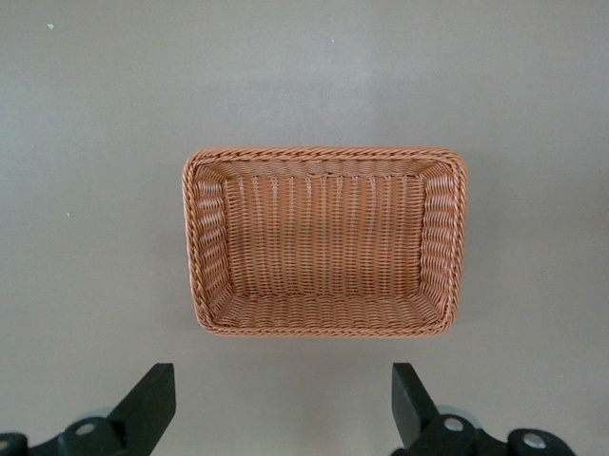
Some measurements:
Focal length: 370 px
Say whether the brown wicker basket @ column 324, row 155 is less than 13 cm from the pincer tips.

No

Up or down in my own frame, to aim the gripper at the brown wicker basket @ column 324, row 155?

Up

